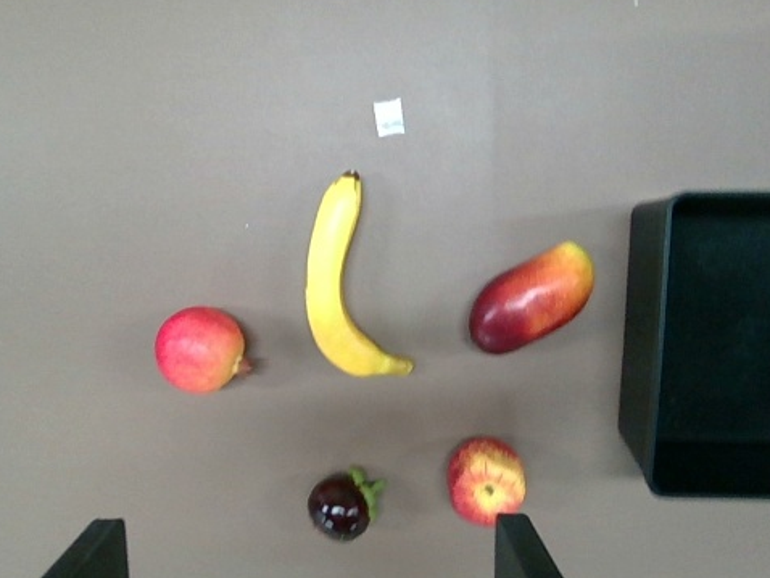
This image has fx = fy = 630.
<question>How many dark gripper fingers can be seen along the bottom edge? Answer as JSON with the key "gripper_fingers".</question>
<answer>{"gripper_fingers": 2}</answer>
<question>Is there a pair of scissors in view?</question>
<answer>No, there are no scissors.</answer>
<question>What's the range from the camera to the banana at (326, 282)?</question>
<answer>about 21.8 inches</answer>
<question>how far do I still have to push forward to be even with the apple at (485, 478)</question>
<answer>about 14.4 inches</answer>
<question>How far across, left or right, is the small white tag at (387, 118) from the jaws?</question>
<answer>right 1.5 inches</answer>
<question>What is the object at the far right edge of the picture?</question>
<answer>It is a black open-topped bin.</answer>
